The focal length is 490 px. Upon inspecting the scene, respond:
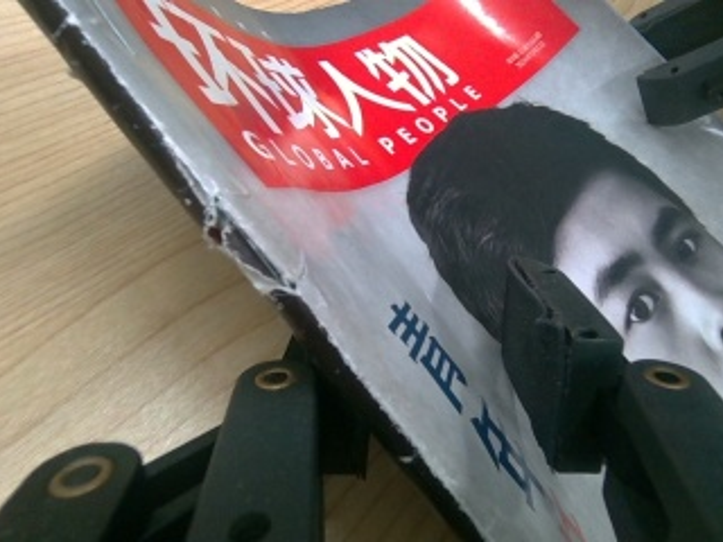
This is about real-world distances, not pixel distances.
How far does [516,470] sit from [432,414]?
21 millimetres

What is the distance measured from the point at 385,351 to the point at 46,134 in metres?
0.105

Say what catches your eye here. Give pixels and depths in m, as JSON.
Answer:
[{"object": "cover", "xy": [362, 247], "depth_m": 0.092}]

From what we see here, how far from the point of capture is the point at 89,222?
0.115 meters

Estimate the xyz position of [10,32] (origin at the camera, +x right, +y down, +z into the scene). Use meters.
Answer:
(-0.094, -0.064, 0.136)

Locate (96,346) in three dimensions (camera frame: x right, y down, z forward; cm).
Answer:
(-5.4, 1.5, 10.2)

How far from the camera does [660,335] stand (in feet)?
0.401

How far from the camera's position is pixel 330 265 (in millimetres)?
76

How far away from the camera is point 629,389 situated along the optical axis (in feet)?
0.211

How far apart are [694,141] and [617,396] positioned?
164 mm

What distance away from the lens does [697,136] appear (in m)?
0.185

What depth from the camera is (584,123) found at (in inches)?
6.68

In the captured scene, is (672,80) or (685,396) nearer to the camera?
(685,396)

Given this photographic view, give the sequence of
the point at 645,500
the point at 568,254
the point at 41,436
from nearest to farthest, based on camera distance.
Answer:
the point at 645,500
the point at 41,436
the point at 568,254

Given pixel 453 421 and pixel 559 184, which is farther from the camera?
pixel 559 184

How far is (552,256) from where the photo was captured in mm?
127

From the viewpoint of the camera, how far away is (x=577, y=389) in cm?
7.0

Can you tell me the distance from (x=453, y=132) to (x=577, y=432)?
9.9 cm
